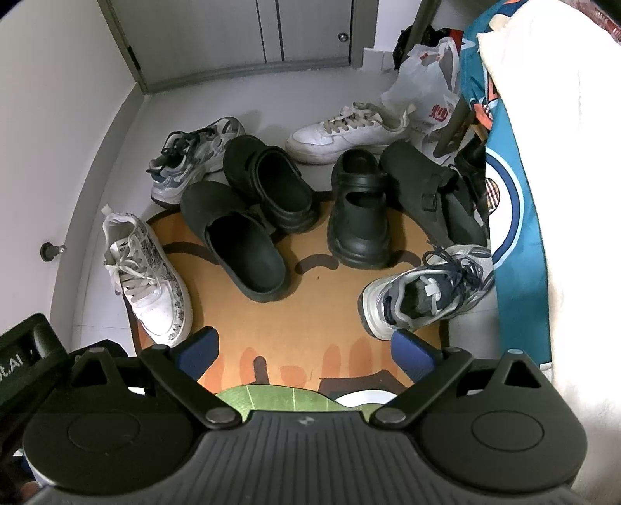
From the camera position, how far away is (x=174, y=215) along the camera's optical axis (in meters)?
0.559

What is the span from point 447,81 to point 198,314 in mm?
677

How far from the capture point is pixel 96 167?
568mm

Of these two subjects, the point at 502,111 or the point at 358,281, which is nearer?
the point at 502,111

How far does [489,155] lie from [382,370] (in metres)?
0.354

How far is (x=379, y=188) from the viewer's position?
463 mm

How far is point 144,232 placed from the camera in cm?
46.3

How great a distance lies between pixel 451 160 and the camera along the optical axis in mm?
592

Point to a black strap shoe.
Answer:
(358, 211)

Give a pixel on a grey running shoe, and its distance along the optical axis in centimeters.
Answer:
(190, 159), 50.4 centimeters

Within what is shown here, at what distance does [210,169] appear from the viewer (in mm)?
579

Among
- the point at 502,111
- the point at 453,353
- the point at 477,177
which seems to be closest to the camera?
the point at 453,353

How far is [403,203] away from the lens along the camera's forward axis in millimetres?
521

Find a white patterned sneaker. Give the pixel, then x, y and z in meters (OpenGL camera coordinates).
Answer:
(149, 278), at (-0.263, -0.027, -0.426)

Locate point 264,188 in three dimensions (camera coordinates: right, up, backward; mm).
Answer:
(-76, 129, -492)

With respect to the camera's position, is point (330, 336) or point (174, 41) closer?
point (330, 336)

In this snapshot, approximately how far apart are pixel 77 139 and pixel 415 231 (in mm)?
814

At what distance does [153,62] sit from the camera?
2.140 ft

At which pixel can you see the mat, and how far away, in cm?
(303, 310), 47.7 cm

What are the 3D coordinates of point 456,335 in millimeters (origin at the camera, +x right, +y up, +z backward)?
(261, -129, -447)

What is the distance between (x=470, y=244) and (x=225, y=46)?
0.838m
